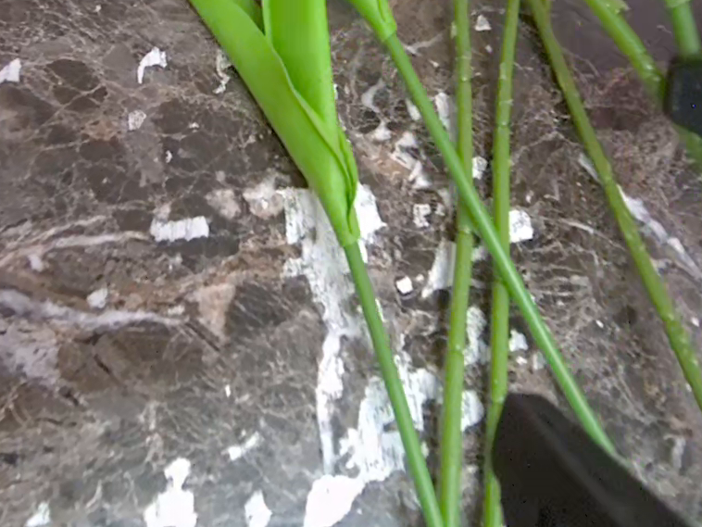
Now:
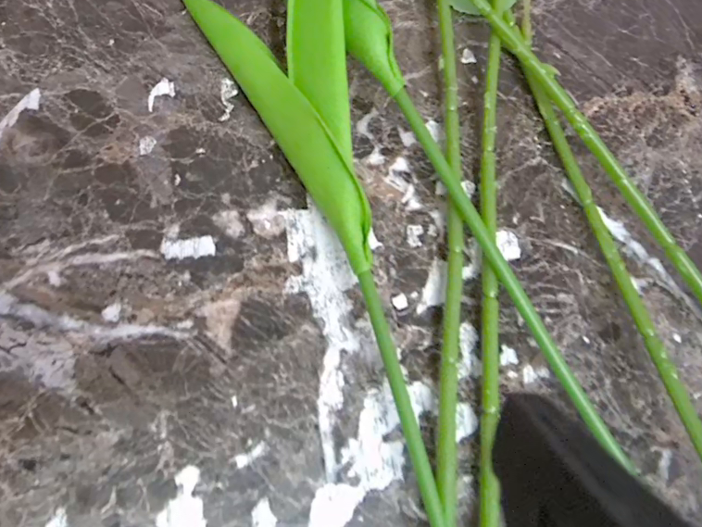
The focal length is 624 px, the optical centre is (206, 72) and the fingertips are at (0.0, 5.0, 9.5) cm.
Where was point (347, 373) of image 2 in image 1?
[347, 360]
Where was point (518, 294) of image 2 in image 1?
[518, 281]
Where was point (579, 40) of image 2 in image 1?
[601, 6]
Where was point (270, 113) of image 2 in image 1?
[251, 78]
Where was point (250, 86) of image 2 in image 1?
[231, 49]
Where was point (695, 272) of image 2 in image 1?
out of view
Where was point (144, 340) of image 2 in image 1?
[132, 327]
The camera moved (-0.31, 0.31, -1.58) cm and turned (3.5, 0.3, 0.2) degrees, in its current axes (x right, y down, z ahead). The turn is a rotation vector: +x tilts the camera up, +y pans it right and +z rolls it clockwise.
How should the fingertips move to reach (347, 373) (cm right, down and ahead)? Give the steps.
In image 1: (347, 360)
Lens distortion: small
Without the rotation = (347, 360) rotated by (-3.5, -0.3, -0.2) degrees = (349, 407)
Disparity in y = 407 - 373 = 34 px
Pixels from centre = 407 - 72 = 335 px
Depth = (focal length × move down - pixels from centre × move ahead) / disparity = (624 × 0.31 - 335 × (-1.58)) / 34 = (193.44 - (-529.3)) / 34 = 722.74 / 34 = 21.3 cm
Right of the camera ≈ 4.8 cm
Down from the camera ≈ 9.6 cm
From the fingertips = (right, down, depth) - fingertips = (4.8, 9.6, 21.3) - (0.0, 5.0, 9.5) = (4.8, 4.6, 11.8) cm
Between the fingers? no
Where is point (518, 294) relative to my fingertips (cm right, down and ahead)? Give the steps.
In image 1: (518, 281)
Lens distortion: small, but non-square pixels can throw off triangulation
Depth ≈ 21.3 cm
Right of the camera ≈ 10.7 cm
Down from the camera ≈ 7.1 cm
From the fingertips = (right, down, depth) - fingertips = (10.7, 7.1, 21.3) - (0.0, 5.0, 9.5) = (10.7, 2.1, 11.8) cm
Between the fingers? no
